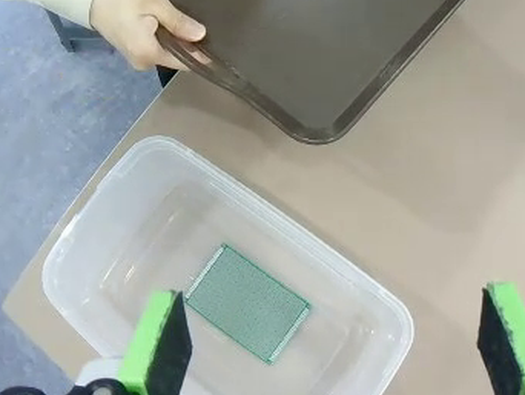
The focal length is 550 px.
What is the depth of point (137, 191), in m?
0.552
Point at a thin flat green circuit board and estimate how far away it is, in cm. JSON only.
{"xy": [249, 305], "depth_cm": 56.7}
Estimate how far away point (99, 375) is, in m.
0.098
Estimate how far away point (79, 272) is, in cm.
52.4
